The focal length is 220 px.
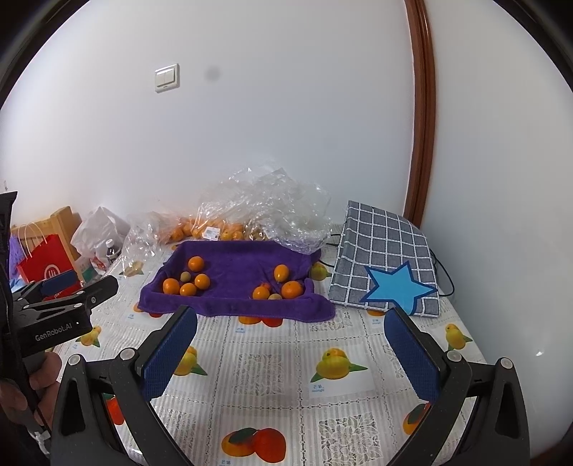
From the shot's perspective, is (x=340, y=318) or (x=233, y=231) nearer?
(x=340, y=318)

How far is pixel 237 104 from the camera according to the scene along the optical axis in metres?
0.541

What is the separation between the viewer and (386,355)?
308mm

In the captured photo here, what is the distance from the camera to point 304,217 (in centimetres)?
55.6

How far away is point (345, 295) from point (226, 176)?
0.500m

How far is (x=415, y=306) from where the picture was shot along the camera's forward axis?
364 millimetres

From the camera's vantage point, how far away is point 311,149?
61.8cm

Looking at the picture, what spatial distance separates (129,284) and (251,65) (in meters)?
0.688

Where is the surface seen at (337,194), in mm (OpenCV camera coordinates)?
(152, -162, 689)

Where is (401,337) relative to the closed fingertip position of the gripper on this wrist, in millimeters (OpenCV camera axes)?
(52, 9, -39)

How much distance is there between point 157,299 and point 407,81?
2.978 feet

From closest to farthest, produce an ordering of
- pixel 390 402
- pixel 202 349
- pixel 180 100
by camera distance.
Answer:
pixel 390 402
pixel 202 349
pixel 180 100

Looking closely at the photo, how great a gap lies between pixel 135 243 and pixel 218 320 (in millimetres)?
369

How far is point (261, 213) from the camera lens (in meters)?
0.611

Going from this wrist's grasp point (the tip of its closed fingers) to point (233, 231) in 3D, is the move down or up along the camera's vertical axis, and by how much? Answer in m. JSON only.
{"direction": "up", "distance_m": 0.075}

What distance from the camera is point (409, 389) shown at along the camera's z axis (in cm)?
24.6

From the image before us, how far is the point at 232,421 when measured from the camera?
22.0cm

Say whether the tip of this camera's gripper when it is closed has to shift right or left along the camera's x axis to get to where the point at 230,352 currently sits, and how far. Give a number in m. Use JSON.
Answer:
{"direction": "left", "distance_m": 0.100}

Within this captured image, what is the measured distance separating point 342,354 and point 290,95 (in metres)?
0.649

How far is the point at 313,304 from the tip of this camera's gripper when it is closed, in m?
0.260

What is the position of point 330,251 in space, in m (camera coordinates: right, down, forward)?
(0.105, 0.018, 0.570)

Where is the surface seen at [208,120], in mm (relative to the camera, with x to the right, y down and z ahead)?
(-248, -374, 560)

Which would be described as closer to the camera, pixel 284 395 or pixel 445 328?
pixel 284 395

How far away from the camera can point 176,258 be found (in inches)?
19.51

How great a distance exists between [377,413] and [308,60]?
814 mm

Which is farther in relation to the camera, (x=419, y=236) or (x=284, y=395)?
(x=419, y=236)

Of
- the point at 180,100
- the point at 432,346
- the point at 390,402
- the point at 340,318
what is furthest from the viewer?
the point at 180,100
